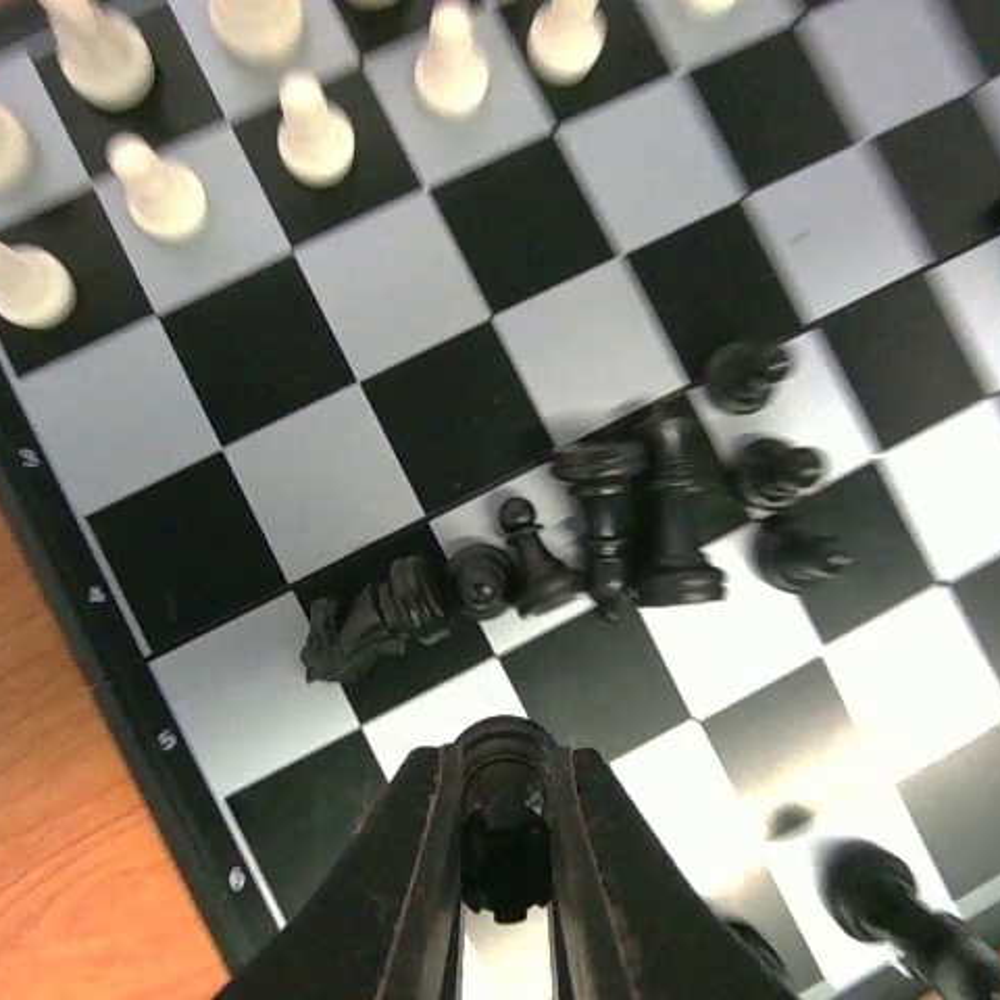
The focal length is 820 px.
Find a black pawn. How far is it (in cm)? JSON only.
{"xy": [548, 582], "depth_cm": 15.9}
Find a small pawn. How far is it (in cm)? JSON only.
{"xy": [453, 73], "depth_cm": 16.8}
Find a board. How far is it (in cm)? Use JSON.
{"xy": [294, 401], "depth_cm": 17.0}
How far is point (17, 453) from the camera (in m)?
0.167
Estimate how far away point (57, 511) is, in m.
0.166
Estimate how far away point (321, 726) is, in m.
0.167
